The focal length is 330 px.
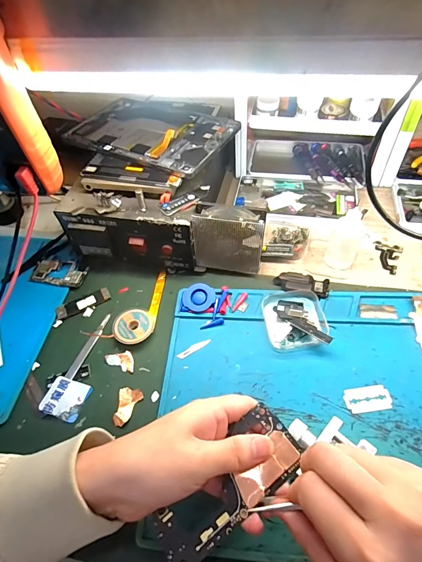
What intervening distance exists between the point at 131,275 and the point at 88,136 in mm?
195

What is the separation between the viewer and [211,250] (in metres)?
0.40

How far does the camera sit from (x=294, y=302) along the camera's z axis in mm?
372

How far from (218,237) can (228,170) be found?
0.696 ft

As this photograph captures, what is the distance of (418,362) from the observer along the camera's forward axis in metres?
0.33

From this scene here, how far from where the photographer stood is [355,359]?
13.23 inches

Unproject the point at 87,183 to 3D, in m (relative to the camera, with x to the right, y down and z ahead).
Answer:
(-0.147, -0.115, 0.389)

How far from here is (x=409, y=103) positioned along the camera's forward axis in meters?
0.41

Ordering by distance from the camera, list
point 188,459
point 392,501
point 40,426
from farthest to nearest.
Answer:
point 40,426
point 188,459
point 392,501

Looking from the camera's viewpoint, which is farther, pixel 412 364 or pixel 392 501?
pixel 412 364

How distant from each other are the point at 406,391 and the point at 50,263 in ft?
1.46

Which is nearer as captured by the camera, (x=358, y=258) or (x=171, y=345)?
(x=171, y=345)

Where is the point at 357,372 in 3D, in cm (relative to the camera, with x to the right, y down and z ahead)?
(14.7, 9.1, 32.8)

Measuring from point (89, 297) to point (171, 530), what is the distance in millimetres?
263

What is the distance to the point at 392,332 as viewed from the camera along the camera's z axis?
1.149ft

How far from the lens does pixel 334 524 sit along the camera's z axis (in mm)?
171

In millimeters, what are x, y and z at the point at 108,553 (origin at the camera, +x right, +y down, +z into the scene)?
(-79, 210, 253)

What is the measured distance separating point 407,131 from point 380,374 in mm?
322

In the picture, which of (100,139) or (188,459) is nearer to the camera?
(188,459)

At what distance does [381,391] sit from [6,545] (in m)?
0.32

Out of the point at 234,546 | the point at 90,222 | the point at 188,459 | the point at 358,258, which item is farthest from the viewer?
the point at 358,258

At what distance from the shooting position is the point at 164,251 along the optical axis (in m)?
0.39

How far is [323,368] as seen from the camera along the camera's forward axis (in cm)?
33.4
